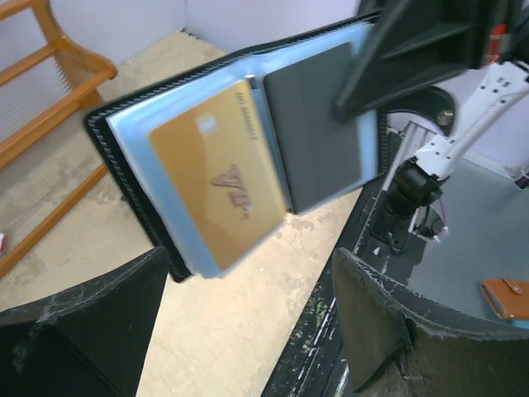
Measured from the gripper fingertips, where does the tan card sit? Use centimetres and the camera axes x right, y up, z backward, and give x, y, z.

(-1.9, 5.0, -0.4)

